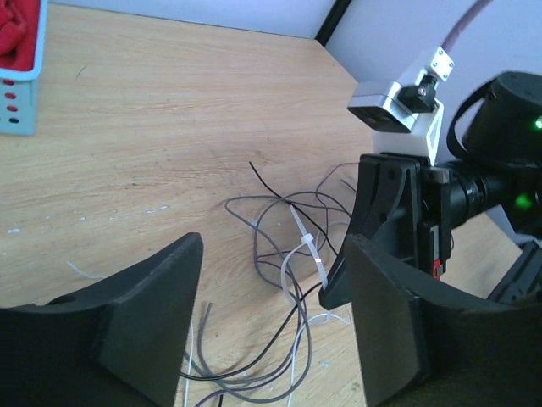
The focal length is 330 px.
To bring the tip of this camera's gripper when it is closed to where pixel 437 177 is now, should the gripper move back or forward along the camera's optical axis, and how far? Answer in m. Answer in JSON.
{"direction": "forward", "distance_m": 0.085}

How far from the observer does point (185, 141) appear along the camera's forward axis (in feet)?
1.428

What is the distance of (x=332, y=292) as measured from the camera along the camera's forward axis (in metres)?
0.252

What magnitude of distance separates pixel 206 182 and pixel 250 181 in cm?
6.3

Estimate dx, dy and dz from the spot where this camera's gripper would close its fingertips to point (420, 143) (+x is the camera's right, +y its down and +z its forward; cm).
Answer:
(11.9, -6.4, 9.9)

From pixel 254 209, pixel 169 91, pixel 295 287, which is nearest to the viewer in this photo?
pixel 295 287

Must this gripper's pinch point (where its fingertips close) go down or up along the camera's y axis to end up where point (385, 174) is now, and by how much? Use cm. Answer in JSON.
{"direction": "up", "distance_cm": 4.1}

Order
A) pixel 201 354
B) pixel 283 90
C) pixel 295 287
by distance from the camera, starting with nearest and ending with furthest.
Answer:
pixel 201 354 → pixel 295 287 → pixel 283 90

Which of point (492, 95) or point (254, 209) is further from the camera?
point (254, 209)

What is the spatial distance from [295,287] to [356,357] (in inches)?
3.73

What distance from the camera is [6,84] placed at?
285mm

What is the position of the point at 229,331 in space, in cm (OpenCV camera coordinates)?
(-3.9, 11.7, 30.7)

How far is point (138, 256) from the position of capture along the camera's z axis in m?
0.313

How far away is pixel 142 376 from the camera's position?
0.083 meters

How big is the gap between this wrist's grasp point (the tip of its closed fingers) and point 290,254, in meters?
0.251

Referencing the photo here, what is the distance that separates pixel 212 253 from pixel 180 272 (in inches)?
9.46

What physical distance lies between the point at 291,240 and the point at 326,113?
34.0cm

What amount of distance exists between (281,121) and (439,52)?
1.141 feet

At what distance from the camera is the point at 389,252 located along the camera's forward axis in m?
0.260

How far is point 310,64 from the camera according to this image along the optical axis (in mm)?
766

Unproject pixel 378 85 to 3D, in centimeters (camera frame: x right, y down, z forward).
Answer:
(8.0, -8.8, 24.5)

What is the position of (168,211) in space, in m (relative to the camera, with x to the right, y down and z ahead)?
(-0.112, 0.008, 0.358)

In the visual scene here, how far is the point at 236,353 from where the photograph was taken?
0.976 ft

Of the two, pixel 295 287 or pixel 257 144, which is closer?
pixel 295 287

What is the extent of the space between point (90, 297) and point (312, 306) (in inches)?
12.31

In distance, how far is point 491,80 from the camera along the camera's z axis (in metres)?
0.260

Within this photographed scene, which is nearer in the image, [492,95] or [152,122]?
[492,95]
